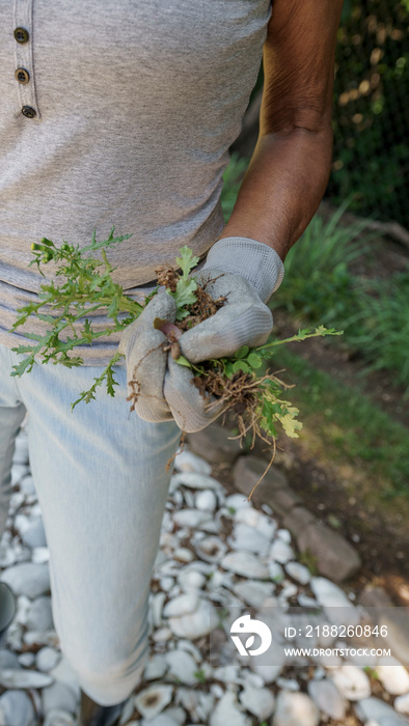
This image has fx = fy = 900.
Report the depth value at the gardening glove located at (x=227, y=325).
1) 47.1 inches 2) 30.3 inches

2)

